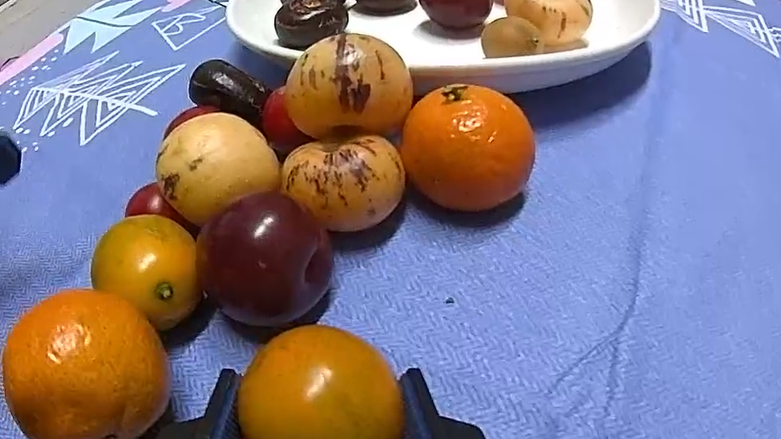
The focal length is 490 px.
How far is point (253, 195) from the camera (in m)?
0.138
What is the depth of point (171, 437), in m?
0.091
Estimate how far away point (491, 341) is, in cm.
13.2
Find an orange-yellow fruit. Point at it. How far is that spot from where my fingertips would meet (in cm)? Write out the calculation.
Where the fingertips would meet: pixel (322, 398), depth ≈ 12.9 cm
Orange-yellow fruit: pixel (321, 401), depth ≈ 9.7 cm
Forward = object depth − fingertip depth = 9.7 − 12.9 = -3.2 cm
Right of the fingertips ≈ -0.1 cm
Down from the fingertips ≈ -0.8 cm
Straight-line distance = √(forward² + right² + down²) = √((-3.2)² + (-0.1)² + (-0.8)²) = 3.3 cm
